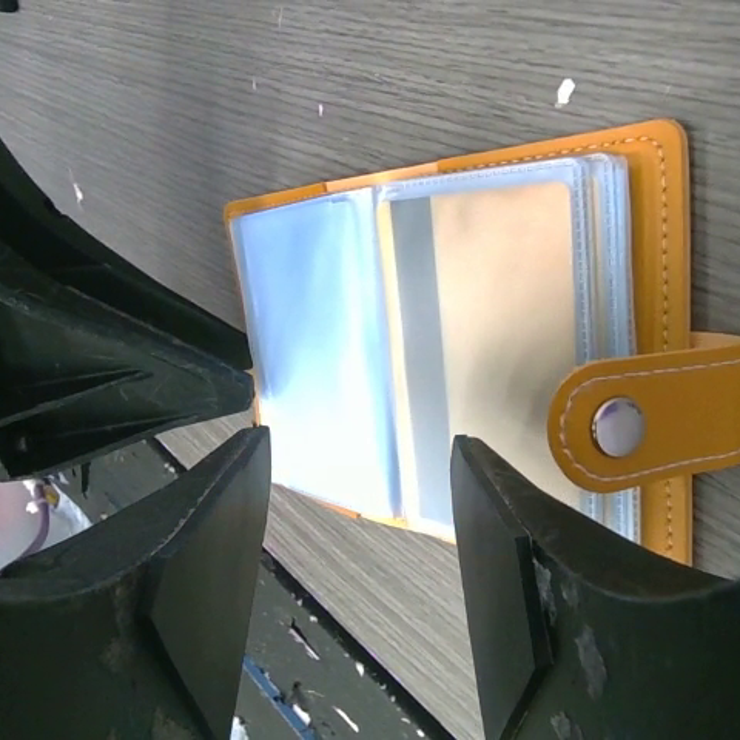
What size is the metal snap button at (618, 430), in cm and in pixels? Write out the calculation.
Actual size ~ 1.0 cm
Edge pixels: (618, 398), (618, 457)
Size in the image = 457 - 398 = 59 px
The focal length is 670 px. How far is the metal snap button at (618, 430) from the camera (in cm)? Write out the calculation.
Distance from the camera = focal length * actual size / size in the image = 670 * 1.0 / 59 = 11.4 cm
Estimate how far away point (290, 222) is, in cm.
19.8
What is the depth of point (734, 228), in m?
0.122
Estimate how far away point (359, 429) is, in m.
0.196
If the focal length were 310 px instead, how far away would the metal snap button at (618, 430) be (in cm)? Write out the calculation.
Distance from the camera = focal length * actual size / size in the image = 310 * 1.0 / 59 = 5.3 cm
